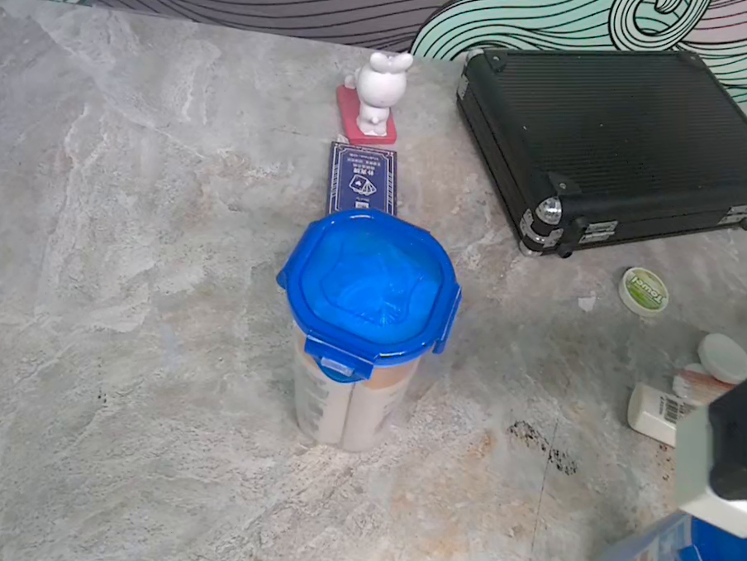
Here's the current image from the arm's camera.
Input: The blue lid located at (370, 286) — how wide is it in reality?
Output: I'd say 8.4 cm.
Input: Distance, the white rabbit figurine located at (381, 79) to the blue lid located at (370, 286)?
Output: That's roughly 27.8 cm.
